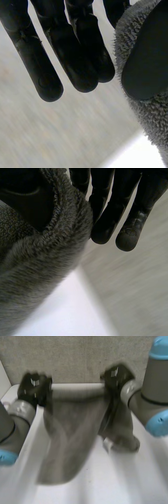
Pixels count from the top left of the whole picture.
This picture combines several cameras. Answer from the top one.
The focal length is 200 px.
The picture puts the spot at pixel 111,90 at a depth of 65.4 cm.
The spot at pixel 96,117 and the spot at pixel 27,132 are 21.1 cm apart.
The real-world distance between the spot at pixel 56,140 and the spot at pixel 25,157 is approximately 10.0 cm.
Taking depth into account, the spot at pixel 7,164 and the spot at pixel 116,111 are 36.1 cm apart.
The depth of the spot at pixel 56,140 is 62.5 cm.
